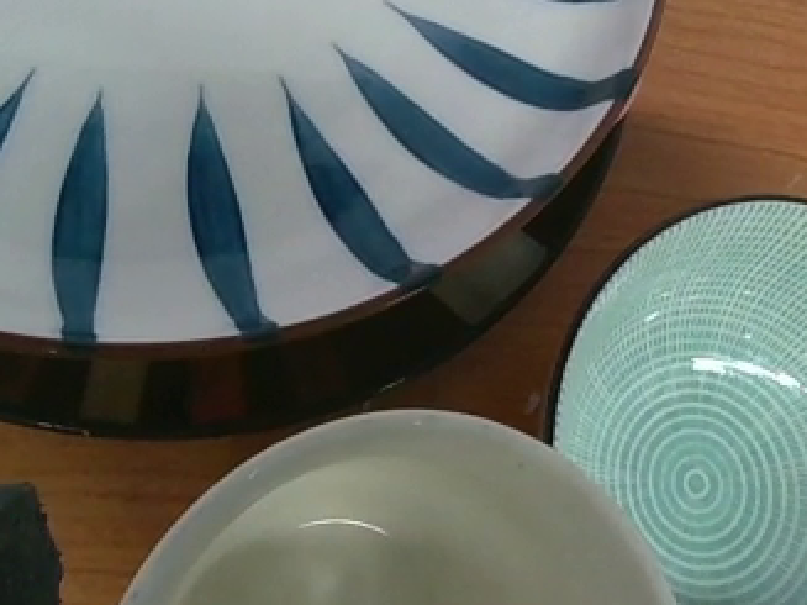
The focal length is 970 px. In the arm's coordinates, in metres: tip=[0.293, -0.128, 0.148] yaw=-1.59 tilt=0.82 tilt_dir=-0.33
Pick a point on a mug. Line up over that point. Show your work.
Mug: at (408, 596)
Going straight down, the gripper lands at: (322, 538)
Gap right in the image ~ 0.021 m
Gap up in the image ~ -0.014 m
Image right, in the arm's axes = (cos(yaw), sin(yaw)) = (cos(-1.59), sin(-1.59)) = (-0.019, -1.000)
Image up, in the arm's axes = (-sin(yaw), cos(yaw)) = (1.000, -0.019)
Move = gap right * image right + gap up * image up = 0.021 * (-0.019, -1.000) + (-0.014) * (1.000, -0.019) = (-0.014, -0.021) m
Target = tip + move = (0.293, -0.128) + (-0.014, -0.021) = (0.279, -0.149) m
Length of the move = sqrt((-0.014)**2 + (-0.021)**2) = 0.025 m
Lined up before the move (within 0.02 m)? 0.025 >= 0.02, so no
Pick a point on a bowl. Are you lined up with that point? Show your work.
Bowl: at (786, 398)
Going straight down, the gripper lands at: (322, 538)
Gap right in the image ~ 0.114 m
Gap up in the image ~ 0.033 m
Image right, in the arm's axes = (cos(yaw), sin(yaw)) = (cos(-1.59), sin(-1.59)) = (-0.019, -1.000)
Image up, in the arm's axes = (-sin(yaw), cos(yaw)) = (1.000, -0.019)
Move = gap right * image right + gap up * image up = 0.114 * (-0.019, -1.000) + 0.033 * (1.000, -0.019) = (0.031, -0.115) m
Target = tip + move = (0.293, -0.128) + (0.031, -0.115) = (0.324, -0.243) m
Length of the move = sqrt(0.031**2 + (-0.115)**2) = 0.119 m
Lined up (within 0.02 m)? 0.119 >= 0.02, so no
